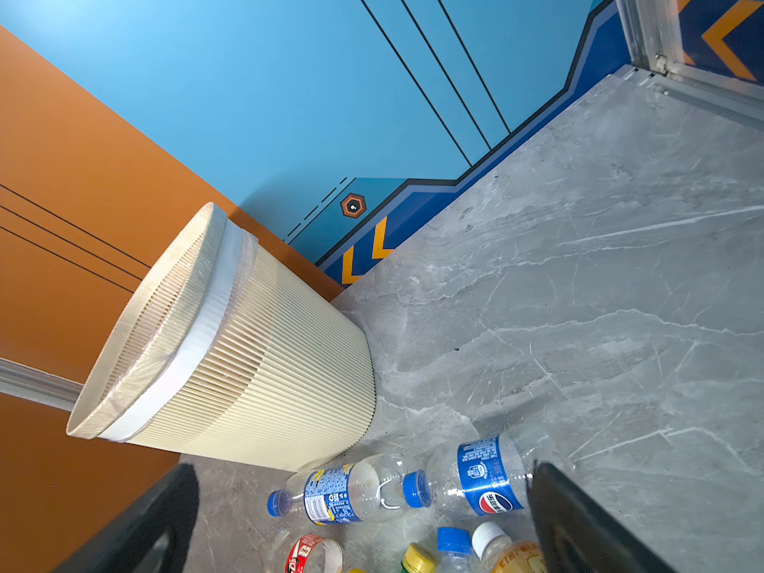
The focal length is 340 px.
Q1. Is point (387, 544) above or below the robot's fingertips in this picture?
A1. below

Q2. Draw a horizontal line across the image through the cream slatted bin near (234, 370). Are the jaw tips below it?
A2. yes

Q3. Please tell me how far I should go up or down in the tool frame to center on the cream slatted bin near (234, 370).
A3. down by 134 mm

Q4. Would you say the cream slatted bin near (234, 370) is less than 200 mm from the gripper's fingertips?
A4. no

